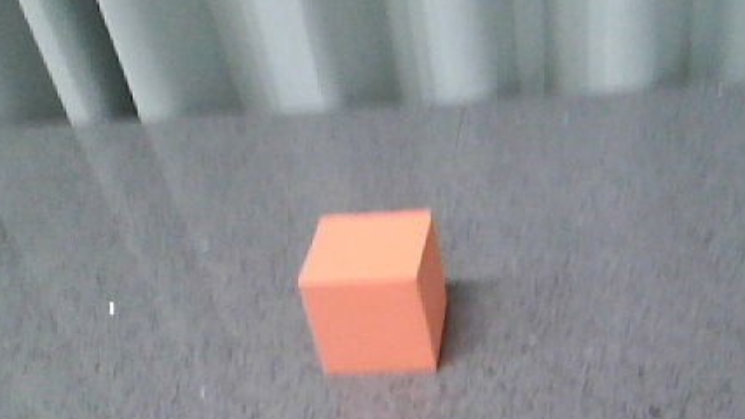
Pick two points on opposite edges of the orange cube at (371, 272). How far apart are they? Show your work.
True span ≈ 8.3 cm
Opposite edges: (368, 213), (377, 370)
Span in pixels = √((377 - 368)² + (370 - 213)²) = 157 px
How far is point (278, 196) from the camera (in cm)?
59.9
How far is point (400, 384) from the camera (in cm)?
44.0
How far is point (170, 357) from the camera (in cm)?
47.6
